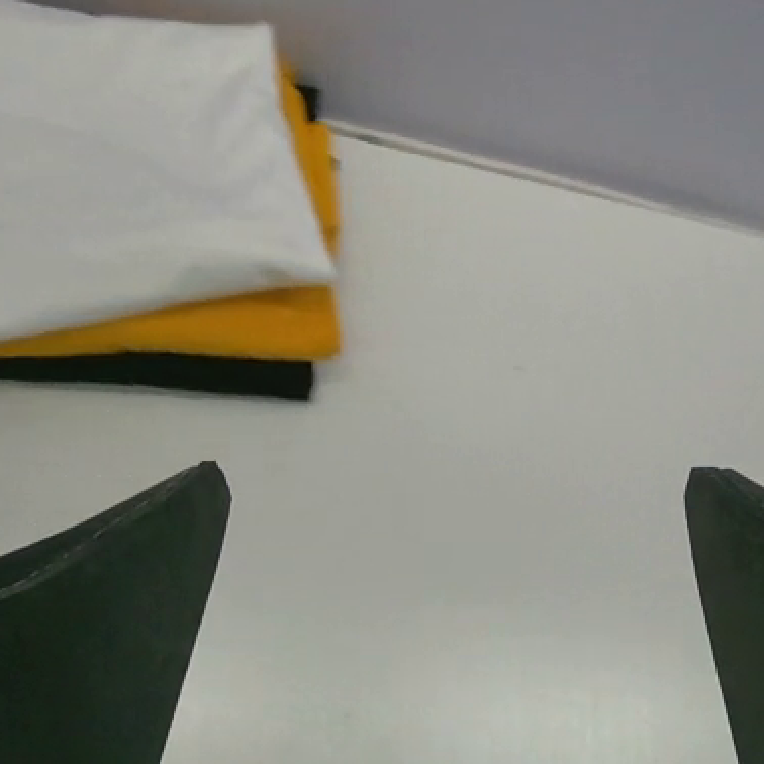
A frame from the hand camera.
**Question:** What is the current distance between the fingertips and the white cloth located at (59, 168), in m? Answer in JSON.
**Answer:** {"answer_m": 0.401}

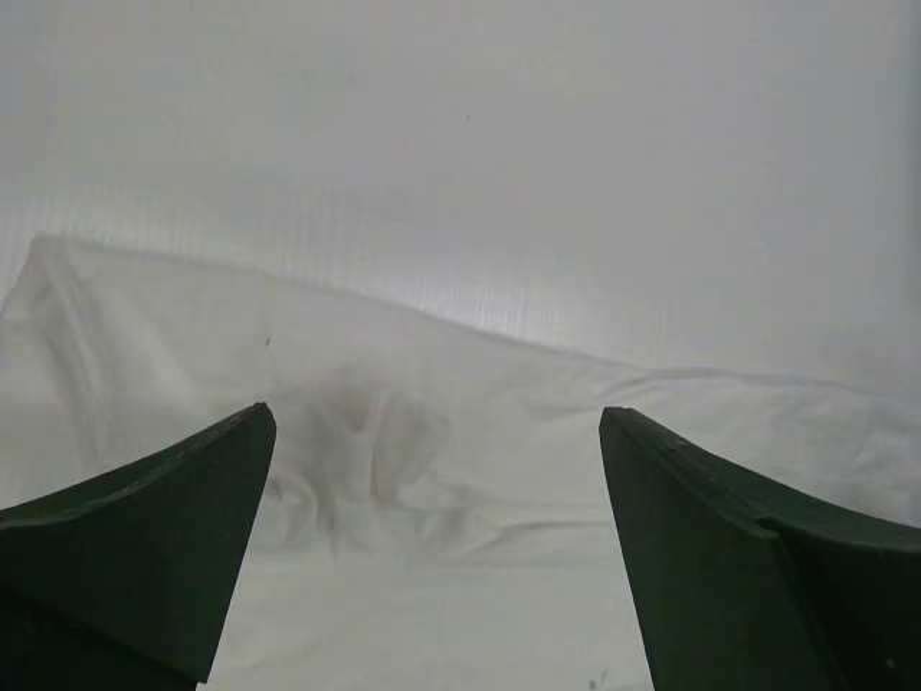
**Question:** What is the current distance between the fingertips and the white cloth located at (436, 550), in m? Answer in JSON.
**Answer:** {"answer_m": 0.194}

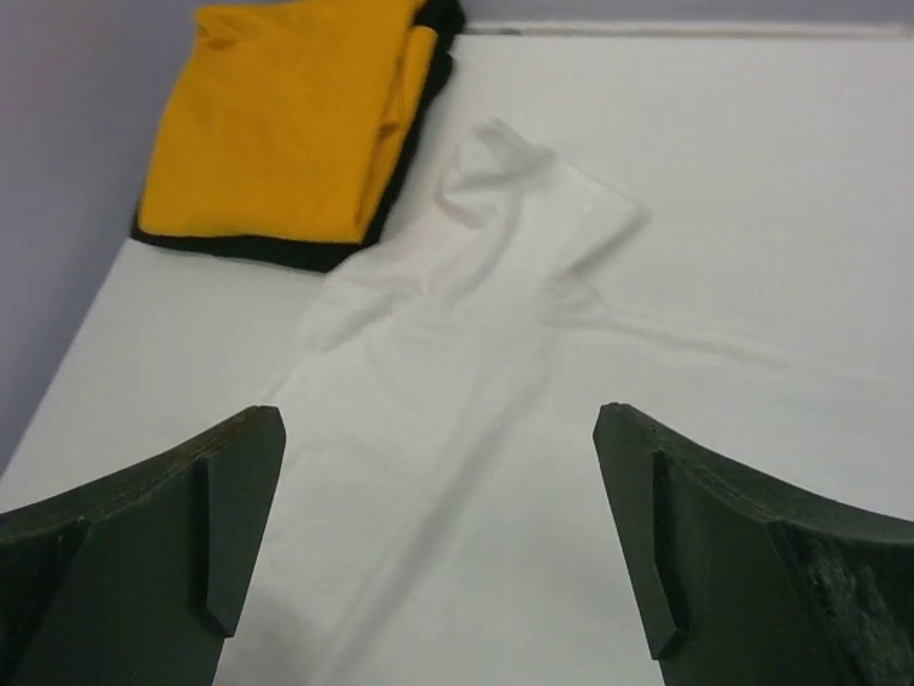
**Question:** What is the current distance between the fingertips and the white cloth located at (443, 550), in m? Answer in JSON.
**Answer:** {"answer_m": 0.214}

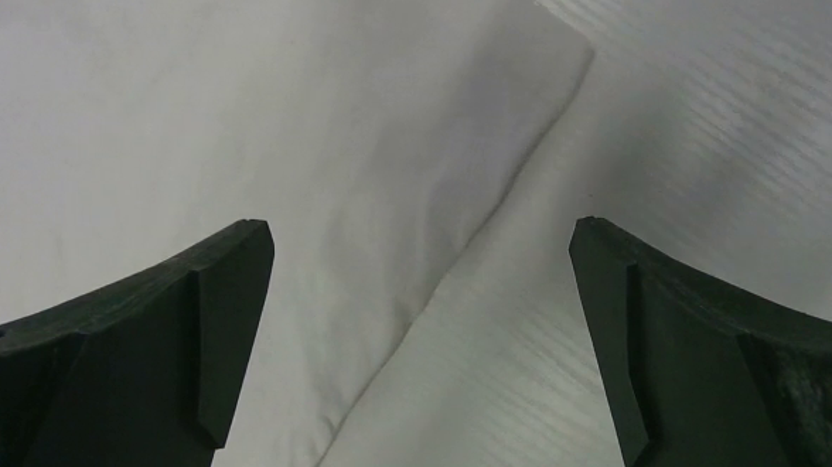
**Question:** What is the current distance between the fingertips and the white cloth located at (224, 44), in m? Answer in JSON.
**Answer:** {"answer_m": 0.106}

